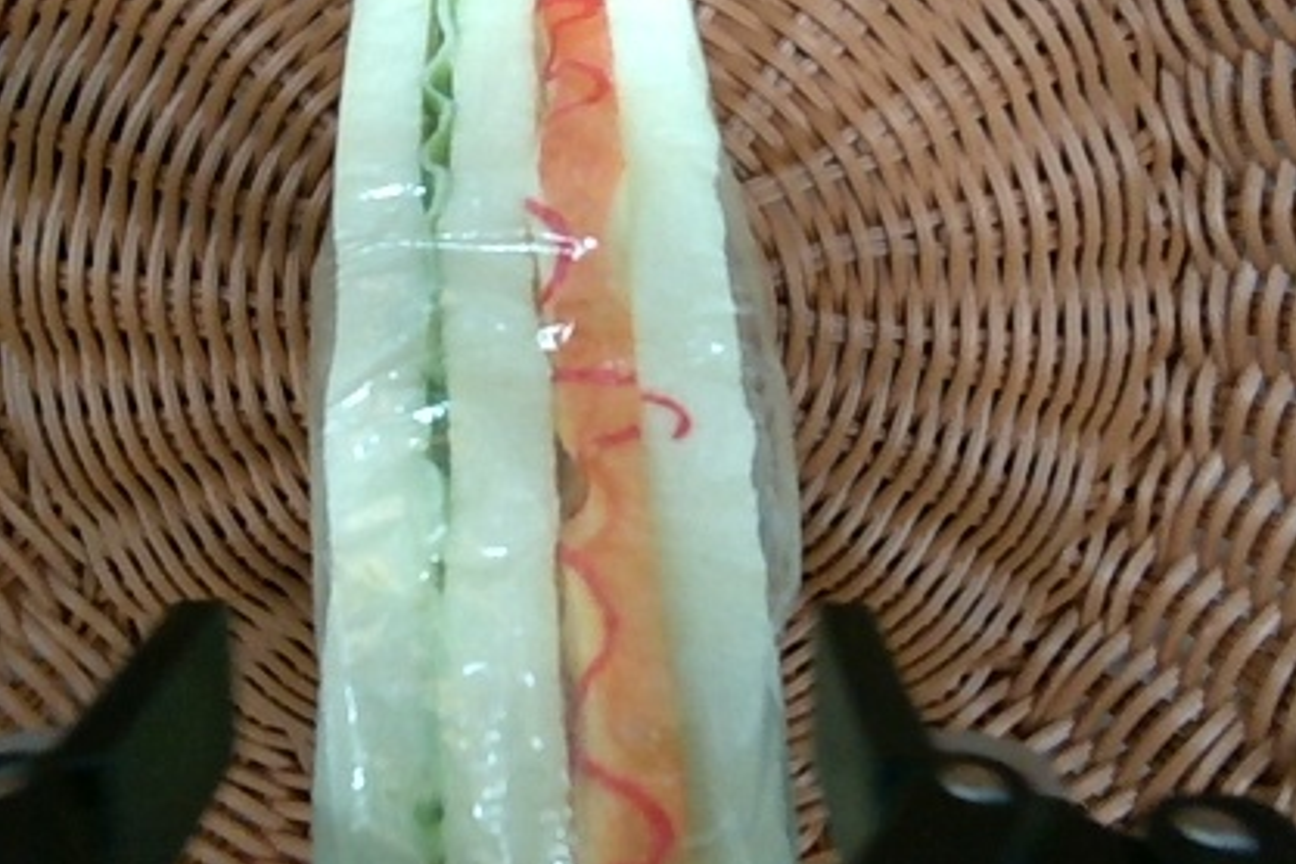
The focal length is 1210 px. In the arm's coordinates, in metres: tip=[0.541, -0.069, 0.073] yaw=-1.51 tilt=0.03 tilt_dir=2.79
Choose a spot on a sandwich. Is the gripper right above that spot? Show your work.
Sandwich: pixel (551, 492)
Where the gripper would land: (531, 641)
Offset right in the image ≈ 0.006 m
Offset up in the image ≈ 0.033 m
Image right, in the arm's axes = (cos(yaw), sin(yaw)) = (cos(-1.51), sin(-1.51)) = (0.061, -0.998)
Image up, in the arm's axes = (-sin(yaw), cos(yaw)) = (0.998, 0.061)
Move = offset right * image right + offset up * image up = 0.006 * (0.061, -0.998) + 0.033 * (0.998, 0.061) = (0.033, -0.004) m
Target = tip + move = (0.541, -0.069) + (0.033, -0.004) = (0.574, -0.073) m
Distance to move = sqrt(0.033^2 + (-0.004)^2) = 0.033 m
Lined up (within 0.02 m)? 0.033 >= 0.02, so no
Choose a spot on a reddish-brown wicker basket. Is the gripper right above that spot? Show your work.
Reddish-brown wicker basket: pixel (1173, 119)
Where the gripper would land: (531, 641)
Offset right in the image ≈ 0.109 m
Offset up in the image ≈ 0.063 m
Image right, in the arm's axes = (cos(yaw), sin(yaw)) = (cos(-1.51), sin(-1.51)) = (0.061, -0.998)
Image up, in the arm's axes = (-sin(yaw), cos(yaw)) = (0.998, 0.061)
Move = offset right * image right + offset up * image up = 0.109 * (0.061, -0.998) + 0.063 * (0.998, 0.061) = (0.070, -0.105) m
Target = tip + move = (0.541, -0.069) + (0.070, -0.105) = (0.611, -0.174) m
Distance to move = sqrt(0.070^2 + (-0.105)^2) = 0.126 m
Lined up (within 0.02 m)? 0.126 >= 0.02, so no
